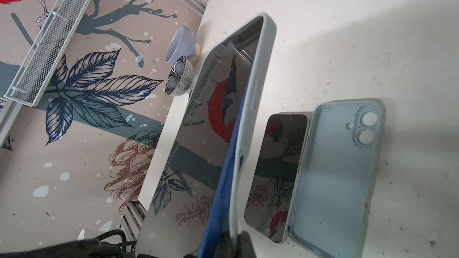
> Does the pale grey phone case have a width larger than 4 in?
no
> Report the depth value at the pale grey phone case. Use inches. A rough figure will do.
approximately 9 in
